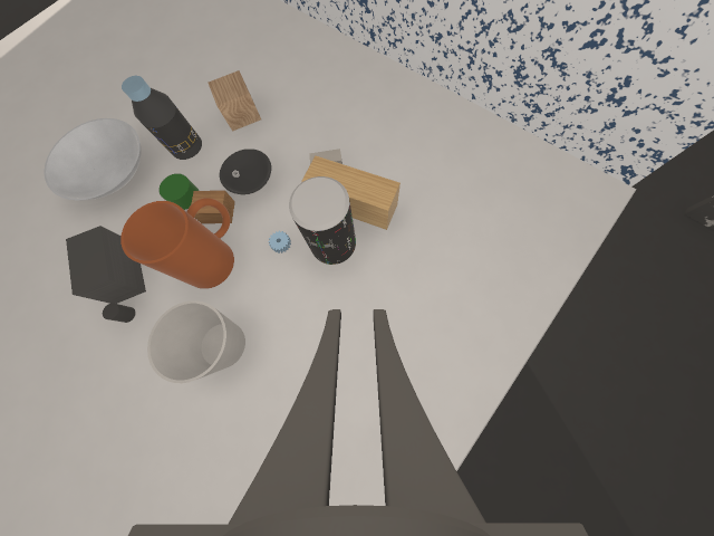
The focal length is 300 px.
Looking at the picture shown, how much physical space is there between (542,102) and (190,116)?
1.943ft

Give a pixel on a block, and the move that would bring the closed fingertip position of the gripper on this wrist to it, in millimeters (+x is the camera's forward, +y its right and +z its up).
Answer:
[362, 190], offset (228, 6, 126)

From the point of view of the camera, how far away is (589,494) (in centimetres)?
100.1

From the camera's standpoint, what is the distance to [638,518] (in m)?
0.974

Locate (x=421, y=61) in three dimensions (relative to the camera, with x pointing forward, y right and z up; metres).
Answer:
(0.571, 0.122, 0.391)

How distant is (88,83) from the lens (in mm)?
566

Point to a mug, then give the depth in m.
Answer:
[194, 250], 0.347 m

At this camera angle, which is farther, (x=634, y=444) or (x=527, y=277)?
(x=634, y=444)

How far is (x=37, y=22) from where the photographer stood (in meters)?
0.629

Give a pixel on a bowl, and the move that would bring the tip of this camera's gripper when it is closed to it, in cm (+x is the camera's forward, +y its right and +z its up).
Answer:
(248,170), offset (31.6, -17.4, 18.1)

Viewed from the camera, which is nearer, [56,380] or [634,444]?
[56,380]

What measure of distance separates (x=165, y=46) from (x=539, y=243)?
760 millimetres

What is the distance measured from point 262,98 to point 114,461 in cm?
57.3

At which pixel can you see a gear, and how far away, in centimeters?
(279,241), 44.1 centimeters

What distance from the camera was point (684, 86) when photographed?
361 millimetres

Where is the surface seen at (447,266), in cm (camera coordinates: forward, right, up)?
(41.7, 12.6, 0.2)

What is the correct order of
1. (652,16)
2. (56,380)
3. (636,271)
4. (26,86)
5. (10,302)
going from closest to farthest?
(652,16) < (56,380) < (10,302) < (26,86) < (636,271)

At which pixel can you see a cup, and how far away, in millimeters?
(193, 342), 386 millimeters

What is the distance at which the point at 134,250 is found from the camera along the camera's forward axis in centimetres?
34.1

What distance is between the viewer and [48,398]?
0.395m

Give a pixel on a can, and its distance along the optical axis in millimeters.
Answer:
[324,219], 314 millimeters

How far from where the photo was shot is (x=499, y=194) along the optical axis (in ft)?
1.462

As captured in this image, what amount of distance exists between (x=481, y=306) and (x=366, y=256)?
0.168 m
